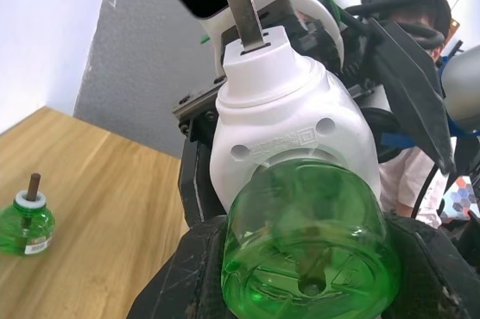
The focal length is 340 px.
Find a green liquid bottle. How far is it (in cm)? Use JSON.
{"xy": [303, 249], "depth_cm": 7.7}
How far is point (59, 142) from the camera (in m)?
0.469
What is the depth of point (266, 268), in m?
0.081
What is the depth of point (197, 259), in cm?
7.2
